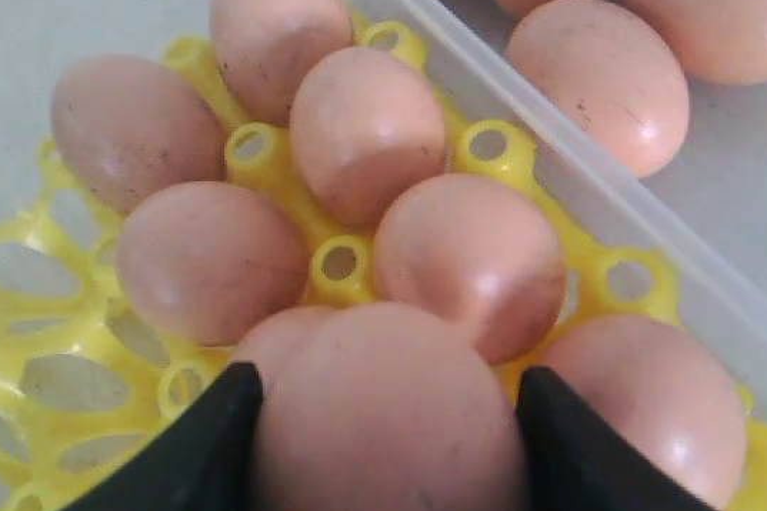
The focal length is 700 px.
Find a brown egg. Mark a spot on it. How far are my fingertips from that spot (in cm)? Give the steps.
Where the fingertips would meet: pixel (393, 414), depth ≈ 12.0 cm
Brown egg: pixel (390, 484), depth ≈ 8.7 cm
Ahead = object depth - fingertip depth = 8.7 - 12.0 = -3.3 cm
Right of the fingertips ≈ 0.0 cm
Down from the fingertips ≈ 0.0 cm
Straight-line distance = sqrt(ahead^2 + right^2 + down^2) = sqrt((-3.3)^2 + 0.0^2 + 0.0^2) = 3.3 cm
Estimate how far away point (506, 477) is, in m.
0.10
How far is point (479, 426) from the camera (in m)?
0.09
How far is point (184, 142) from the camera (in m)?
0.20
